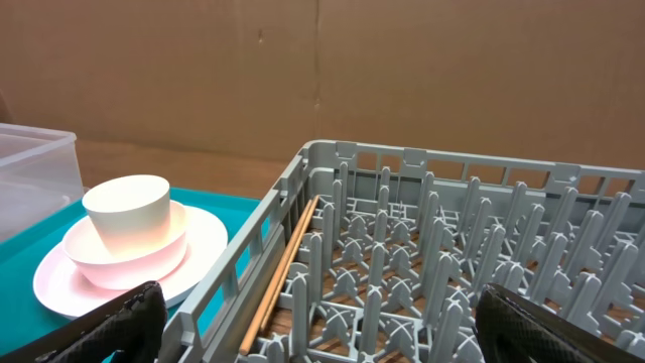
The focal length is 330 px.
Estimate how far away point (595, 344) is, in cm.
6.0
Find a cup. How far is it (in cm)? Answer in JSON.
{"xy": [126, 203], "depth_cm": 31.6}
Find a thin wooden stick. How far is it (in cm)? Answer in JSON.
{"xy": [296, 236], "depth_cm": 36.9}
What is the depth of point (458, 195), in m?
0.436
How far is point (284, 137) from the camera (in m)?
0.629
